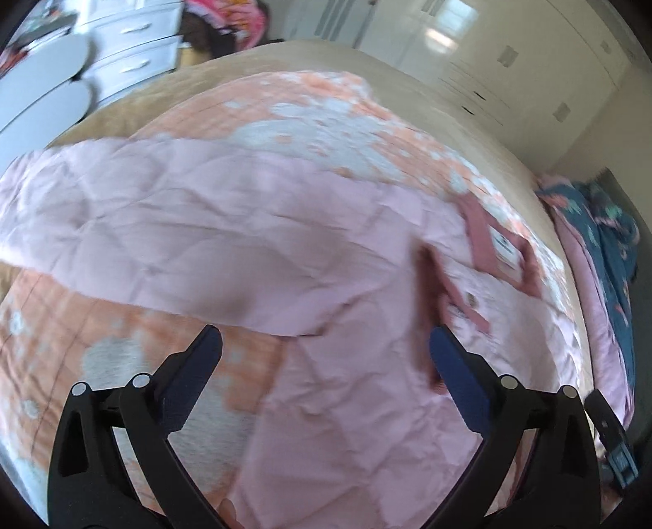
Query: What is the distance between the camera and pixel (346, 43)? Give it in inches.
Result: Maybe 76.9 inches.
Query: What is the distance between the camera and the peach patterned blanket at (324, 103)? Give it in inches.
Result: Maybe 16.1 inches.
Query: What is the distance between the camera and the pink garment at (241, 227)? Give it in inches.
Result: Maybe 7.0 inches.
Query: What is the distance between the camera and pixel (139, 130)? Give it in inches.
Result: Maybe 8.9 inches.
Query: What is the distance between the camera and pixel (243, 265)? Give it in inches.
Result: Maybe 6.3 inches.
Query: What is the distance between the camera and pixel (328, 306)? Give it in inches.
Result: Maybe 7.2 inches.
Query: Using depth, how far is the peach patterned blanket at (324, 103) from pixel (210, 382)? Give it in inches.
Result: Roughly 18.5 inches in a straight line.
